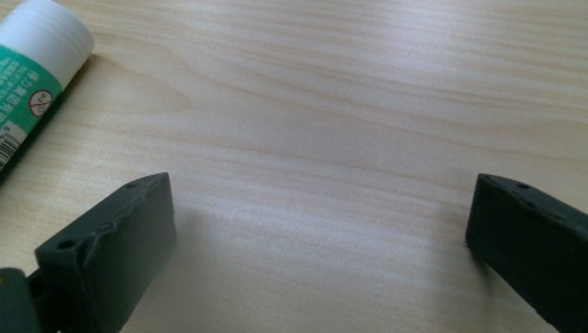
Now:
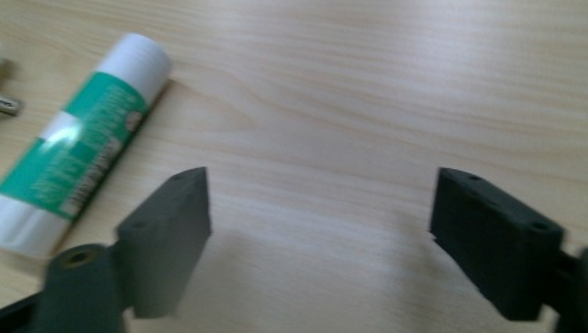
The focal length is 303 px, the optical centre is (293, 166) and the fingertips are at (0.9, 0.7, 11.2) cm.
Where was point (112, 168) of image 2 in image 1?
[18, 161]
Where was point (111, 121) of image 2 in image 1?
[5, 103]
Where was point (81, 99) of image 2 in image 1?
out of view
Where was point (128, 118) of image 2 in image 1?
[33, 100]
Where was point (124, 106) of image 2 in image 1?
[23, 84]
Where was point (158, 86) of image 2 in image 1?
[78, 62]
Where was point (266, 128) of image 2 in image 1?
[207, 108]
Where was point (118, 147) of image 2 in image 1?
[23, 136]
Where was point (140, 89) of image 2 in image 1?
[48, 64]
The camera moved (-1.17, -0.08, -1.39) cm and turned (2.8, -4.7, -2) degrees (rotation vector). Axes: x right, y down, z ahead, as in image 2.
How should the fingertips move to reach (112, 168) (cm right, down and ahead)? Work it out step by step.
Same point in image 1: (18, 161)
Lens distortion: small
Corrected for the turn = (18, 161) rotated by (-2.8, 4.7, 2) degrees = (60, 167)
Shift in x = 60 - 112 = -52 px
Pixels from centre = 60 - 293 = -233 px
Depth = (focal length * move right - pixels from centre * move ahead) / shift = (303 * (-1.17) - (-233) * (-1.39)) / (-52) = (-354.51 - 323.87) / (-52) = -678.38 / (-52) = 13.0 cm
Right of the camera = (x - centre x) * depth / focal length = (112 - 293) * 13.0 / 303 = -7.8 cm
Down from the camera = (y - centre y) * depth / focal length = (168 - 166) * 13.0 / 303 = 0.1 cm
Offset = (right, down, depth) - fingertips = (-7.8, 0.1, 13.0) - (0.9, 0.7, 11.2) = (-8.7, -0.6, 1.8) cm
Between the fingers? no
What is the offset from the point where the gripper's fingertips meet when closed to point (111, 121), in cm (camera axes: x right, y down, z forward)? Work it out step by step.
Same point in image 1: (5, 103)
Lens distortion: small
Corrected for the turn = (5, 103) rotated by (-2.8, 4.7, 2) degrees = (53, 113)
Shift in x = 53 - 111 = -58 px
Pixels from centre = 53 - 293 = -240 px
Depth = (focal length * move right - pixels from centre * move ahead) / shift = (303 * (-1.17) - (-240) * (-1.39)) / (-58) = (-354.51 - 333.6) / (-58) = -688.11 / (-58) = 11.9 cm
Right of the camera = (x - centre x) * depth / focal length = (111 - 293) * 11.9 / 303 = -7.1 cm
Down from the camera = (y - centre y) * depth / focal length = (121 - 166) * 11.9 / 303 = -1.8 cm
Offset = (right, down, depth) - fingertips = (-7.1, -1.8, 11.9) - (0.9, 0.7, 11.2) = (-8.0, -2.5, 0.7) cm
Between the fingers? no
